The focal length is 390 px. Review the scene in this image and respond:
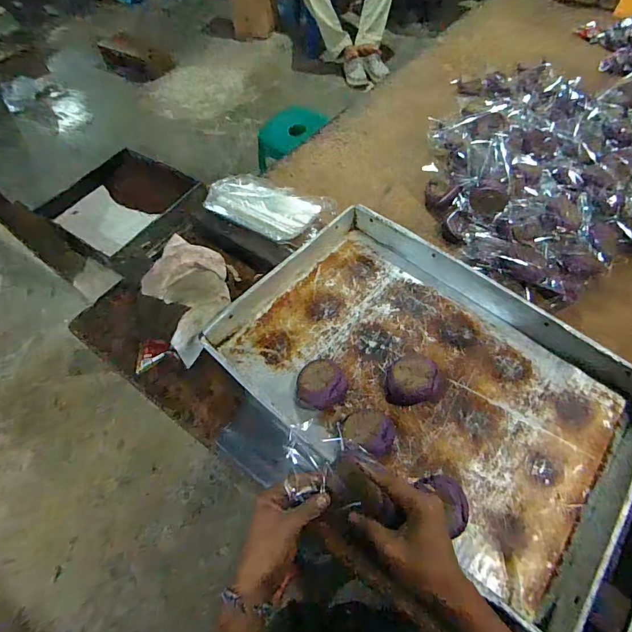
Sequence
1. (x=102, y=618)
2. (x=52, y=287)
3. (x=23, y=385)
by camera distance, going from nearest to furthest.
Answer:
1. (x=102, y=618)
2. (x=23, y=385)
3. (x=52, y=287)

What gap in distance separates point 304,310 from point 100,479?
109.8 cm

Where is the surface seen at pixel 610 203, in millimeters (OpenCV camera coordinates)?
(626, -239, 753)

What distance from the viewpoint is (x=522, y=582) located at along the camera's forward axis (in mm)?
505

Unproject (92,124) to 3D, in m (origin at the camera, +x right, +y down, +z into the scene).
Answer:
(-1.222, -1.069, 2.244)

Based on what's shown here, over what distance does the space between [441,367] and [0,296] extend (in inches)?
76.37

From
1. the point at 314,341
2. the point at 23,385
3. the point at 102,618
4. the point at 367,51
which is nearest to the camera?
the point at 314,341

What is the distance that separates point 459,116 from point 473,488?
3.053ft

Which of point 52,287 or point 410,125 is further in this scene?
point 52,287

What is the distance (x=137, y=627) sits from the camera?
121.2 centimetres

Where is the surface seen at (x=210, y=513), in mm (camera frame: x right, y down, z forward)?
(-323, 621, 1327)

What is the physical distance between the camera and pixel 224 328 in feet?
2.32

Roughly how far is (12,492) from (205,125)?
1.78 metres

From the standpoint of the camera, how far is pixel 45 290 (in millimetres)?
1824

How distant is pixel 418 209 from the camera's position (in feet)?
2.96

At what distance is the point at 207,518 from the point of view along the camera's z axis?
1.32 m

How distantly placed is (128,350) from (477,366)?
631 millimetres

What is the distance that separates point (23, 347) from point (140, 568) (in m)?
0.99

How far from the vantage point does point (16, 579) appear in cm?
128.9

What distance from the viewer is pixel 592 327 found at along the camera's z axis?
27.72 inches

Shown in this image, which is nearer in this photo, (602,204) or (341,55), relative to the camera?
(602,204)

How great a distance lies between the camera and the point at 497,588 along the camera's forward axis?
50.5cm

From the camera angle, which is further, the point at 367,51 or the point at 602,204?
the point at 367,51
